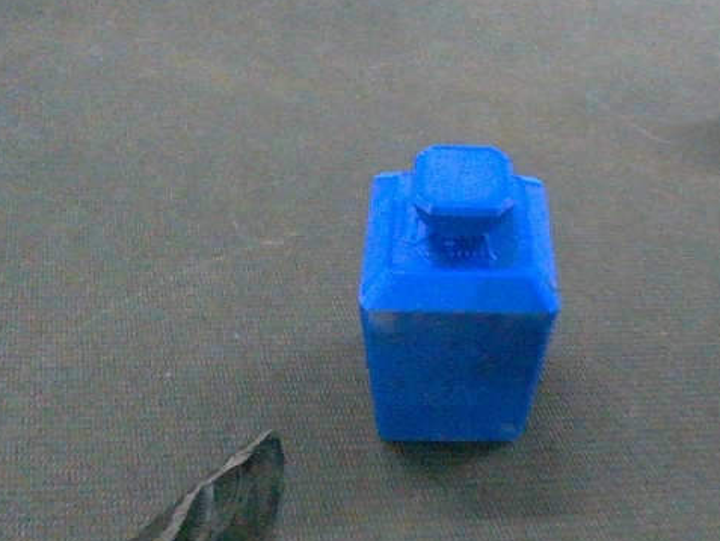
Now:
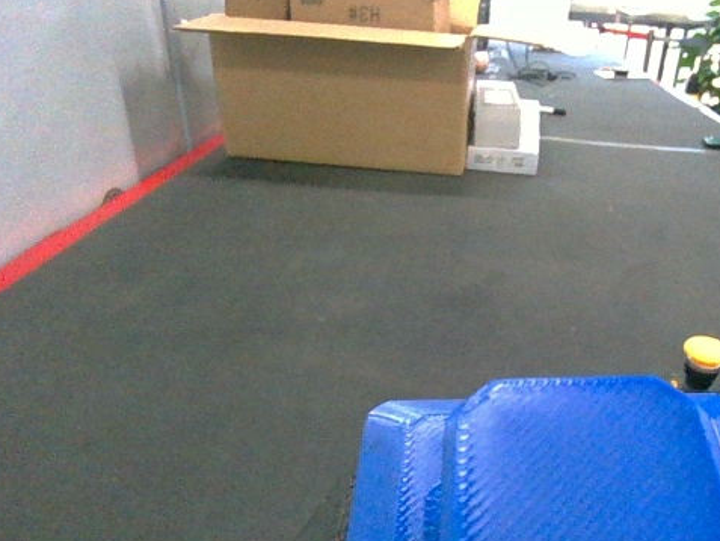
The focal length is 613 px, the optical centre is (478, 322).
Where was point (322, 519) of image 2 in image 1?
on the gripper
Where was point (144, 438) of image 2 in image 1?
out of view
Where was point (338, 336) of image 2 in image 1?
[150, 12]
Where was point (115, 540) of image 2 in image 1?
out of view
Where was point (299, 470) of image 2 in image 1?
[44, 260]
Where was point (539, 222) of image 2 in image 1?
out of view
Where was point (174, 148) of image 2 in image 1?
out of view
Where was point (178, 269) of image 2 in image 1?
out of view
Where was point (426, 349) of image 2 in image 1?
[314, 31]
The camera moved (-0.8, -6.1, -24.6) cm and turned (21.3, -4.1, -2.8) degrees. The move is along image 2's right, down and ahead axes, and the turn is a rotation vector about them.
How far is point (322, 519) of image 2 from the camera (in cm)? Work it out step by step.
Same point in image 1: it moves with the camera, so can't triangulate
Estimated depth ≈ 7.2 cm
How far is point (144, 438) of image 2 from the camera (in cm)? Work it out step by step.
Same point in image 1: out of view, so can't triangulate
Estimated depth ≈ 50.2 cm
